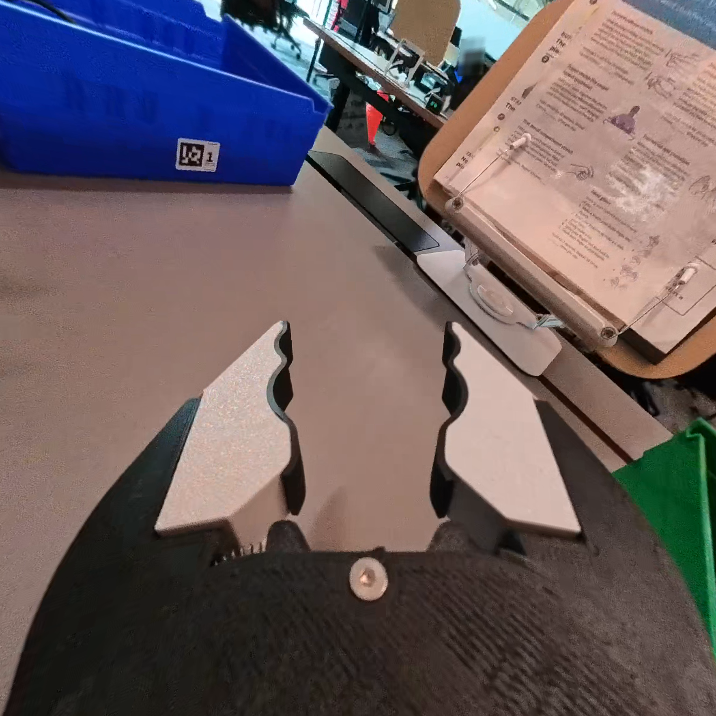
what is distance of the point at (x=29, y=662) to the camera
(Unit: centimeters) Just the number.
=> 4.7
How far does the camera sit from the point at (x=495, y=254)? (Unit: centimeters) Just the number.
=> 33.0
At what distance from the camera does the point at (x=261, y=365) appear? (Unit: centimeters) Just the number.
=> 10.3
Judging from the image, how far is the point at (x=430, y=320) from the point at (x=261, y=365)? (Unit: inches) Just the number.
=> 11.7
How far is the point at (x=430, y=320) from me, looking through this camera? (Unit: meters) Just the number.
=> 0.373
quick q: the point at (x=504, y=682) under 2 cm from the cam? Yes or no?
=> No
